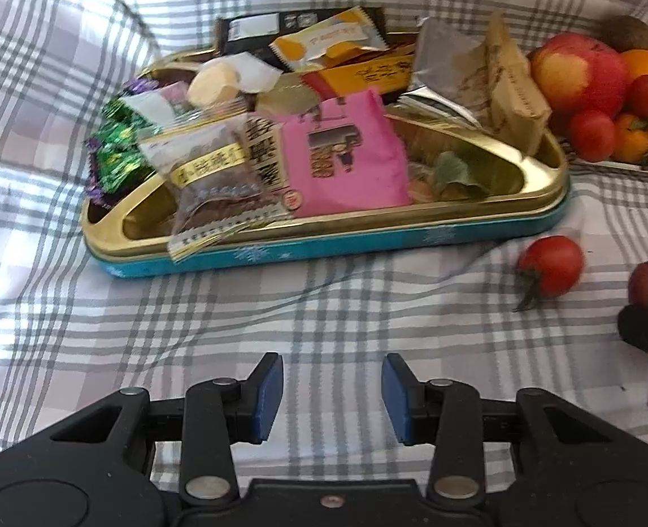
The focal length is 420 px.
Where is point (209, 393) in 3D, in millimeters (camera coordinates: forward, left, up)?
(93, 27, -30)

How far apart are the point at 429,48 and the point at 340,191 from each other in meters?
0.134

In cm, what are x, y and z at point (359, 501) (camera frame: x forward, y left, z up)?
(5.7, -0.5, -3.7)

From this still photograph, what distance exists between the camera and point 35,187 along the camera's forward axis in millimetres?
240

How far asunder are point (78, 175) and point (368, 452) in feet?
0.867

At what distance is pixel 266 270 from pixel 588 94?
0.239m

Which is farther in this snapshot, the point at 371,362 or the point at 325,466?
the point at 371,362

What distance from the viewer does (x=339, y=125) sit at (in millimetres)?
224

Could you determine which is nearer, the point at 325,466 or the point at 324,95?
the point at 325,466

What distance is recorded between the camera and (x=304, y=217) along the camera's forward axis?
0.214 meters

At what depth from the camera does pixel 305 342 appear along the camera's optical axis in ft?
0.676

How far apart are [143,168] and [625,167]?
1.075 feet

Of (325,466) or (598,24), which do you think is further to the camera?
(598,24)

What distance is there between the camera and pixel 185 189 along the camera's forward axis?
0.206 m

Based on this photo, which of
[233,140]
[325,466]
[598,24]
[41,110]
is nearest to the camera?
[325,466]

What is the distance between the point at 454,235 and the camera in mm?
218

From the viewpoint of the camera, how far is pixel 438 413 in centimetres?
9.7

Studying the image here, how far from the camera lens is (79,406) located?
19.7cm

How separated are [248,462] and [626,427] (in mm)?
188

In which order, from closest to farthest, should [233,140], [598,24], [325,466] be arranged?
[325,466]
[233,140]
[598,24]

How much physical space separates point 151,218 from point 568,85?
0.282 metres

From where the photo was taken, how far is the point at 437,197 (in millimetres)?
218

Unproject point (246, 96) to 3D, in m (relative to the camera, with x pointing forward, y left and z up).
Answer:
(0.252, 0.050, 0.107)
